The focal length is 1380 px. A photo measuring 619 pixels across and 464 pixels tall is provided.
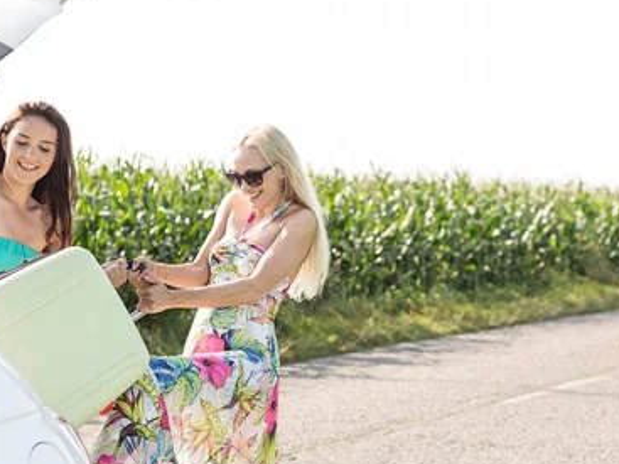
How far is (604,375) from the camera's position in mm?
11863

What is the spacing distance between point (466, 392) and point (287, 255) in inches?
241

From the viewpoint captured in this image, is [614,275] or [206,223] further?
[614,275]

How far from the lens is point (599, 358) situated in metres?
13.1

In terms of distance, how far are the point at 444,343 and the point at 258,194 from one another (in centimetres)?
966

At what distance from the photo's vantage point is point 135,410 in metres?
3.87

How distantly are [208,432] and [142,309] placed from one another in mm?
461

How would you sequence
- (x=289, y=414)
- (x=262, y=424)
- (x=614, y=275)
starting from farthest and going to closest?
(x=614, y=275), (x=289, y=414), (x=262, y=424)

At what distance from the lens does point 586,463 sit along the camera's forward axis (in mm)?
7925

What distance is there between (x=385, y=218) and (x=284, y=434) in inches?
387

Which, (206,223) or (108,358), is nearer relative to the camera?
(108,358)

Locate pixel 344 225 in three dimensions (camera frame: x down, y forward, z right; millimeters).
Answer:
(-84, 17124, 441)

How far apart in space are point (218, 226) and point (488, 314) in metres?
11.7

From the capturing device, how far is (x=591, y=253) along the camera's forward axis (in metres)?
23.4

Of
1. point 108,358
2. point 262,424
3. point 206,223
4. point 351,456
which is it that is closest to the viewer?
point 108,358

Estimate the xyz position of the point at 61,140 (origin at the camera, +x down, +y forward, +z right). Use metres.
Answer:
(-0.31, 4.71, -0.84)

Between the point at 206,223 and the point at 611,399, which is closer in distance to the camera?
the point at 611,399

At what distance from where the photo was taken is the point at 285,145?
482 centimetres

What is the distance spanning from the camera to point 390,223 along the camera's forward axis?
18.2 meters

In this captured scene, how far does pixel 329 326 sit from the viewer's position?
45.7 ft

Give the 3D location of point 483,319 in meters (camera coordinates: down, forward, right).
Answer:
(1.05, 16.38, 2.07)

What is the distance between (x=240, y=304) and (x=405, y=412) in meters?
5.08

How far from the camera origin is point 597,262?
2356 centimetres
